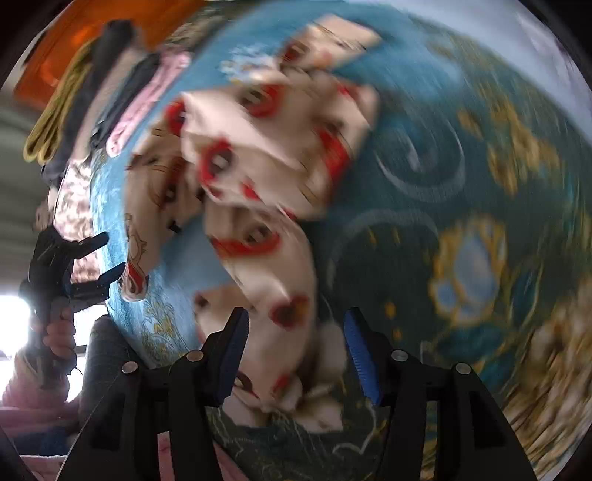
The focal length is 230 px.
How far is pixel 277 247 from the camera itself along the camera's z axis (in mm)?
167

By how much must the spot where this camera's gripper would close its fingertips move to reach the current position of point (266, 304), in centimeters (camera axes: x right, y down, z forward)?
(-2.2, 0.2, 3.5)

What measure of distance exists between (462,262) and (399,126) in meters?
0.132

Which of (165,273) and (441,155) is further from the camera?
(165,273)

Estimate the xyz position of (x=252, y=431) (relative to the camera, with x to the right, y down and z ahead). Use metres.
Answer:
(-0.046, 0.189, 0.183)

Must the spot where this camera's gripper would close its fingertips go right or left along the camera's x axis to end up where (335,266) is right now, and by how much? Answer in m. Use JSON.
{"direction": "right", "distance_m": 0.030}

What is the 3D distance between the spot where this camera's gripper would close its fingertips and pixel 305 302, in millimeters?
36

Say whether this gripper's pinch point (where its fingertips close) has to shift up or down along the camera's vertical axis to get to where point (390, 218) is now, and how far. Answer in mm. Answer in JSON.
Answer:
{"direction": "up", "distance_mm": 64}

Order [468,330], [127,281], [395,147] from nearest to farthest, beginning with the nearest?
[468,330] < [395,147] < [127,281]

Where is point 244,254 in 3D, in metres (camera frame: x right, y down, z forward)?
(-0.039, 0.001, 0.170)

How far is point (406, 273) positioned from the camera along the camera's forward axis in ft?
0.513

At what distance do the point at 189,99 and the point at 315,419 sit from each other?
322 millimetres

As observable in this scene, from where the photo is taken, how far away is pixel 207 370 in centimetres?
7.1

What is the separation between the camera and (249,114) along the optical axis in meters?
0.155

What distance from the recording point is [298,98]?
0.553 feet

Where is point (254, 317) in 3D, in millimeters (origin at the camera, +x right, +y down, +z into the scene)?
(-32, 50, 170)

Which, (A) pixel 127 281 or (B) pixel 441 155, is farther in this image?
(A) pixel 127 281

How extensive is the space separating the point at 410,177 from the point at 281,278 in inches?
5.24

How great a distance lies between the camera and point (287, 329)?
6.44 inches

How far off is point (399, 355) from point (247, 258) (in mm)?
126

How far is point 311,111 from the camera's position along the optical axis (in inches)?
6.75

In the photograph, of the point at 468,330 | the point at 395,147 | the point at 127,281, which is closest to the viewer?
the point at 468,330

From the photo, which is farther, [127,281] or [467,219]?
[127,281]

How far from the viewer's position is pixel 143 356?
27.1 centimetres

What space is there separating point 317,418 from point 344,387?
1.68 inches

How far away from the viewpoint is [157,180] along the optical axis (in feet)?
0.671

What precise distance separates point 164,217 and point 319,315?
7.64 inches
